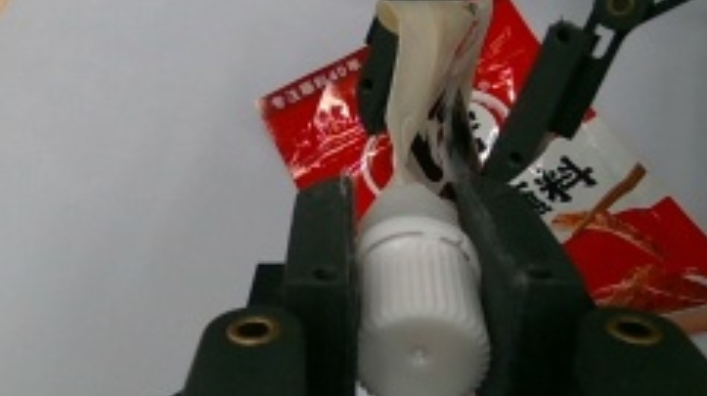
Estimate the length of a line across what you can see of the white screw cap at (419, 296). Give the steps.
Actual span ~ 1.5 cm
Edge pixels: (365, 296), (476, 296)
Span in the image = 476 - 365 = 111 px
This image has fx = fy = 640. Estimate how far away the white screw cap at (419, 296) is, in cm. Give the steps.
Depth = focal length * actual span / span in the image = 640 * 1.5 / 111 = 8.6 cm
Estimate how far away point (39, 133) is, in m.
0.40
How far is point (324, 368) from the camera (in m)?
0.08
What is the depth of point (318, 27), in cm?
39.9
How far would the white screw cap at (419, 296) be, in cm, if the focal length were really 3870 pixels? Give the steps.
Depth = focal length * actual span / span in the image = 3870 * 1.5 / 111 = 52.3 cm
